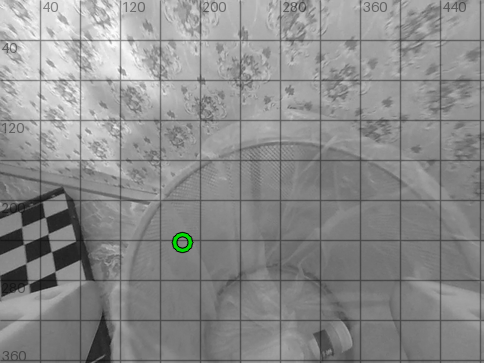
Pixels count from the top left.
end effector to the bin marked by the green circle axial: 169 mm
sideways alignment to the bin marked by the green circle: 60 mm to the left
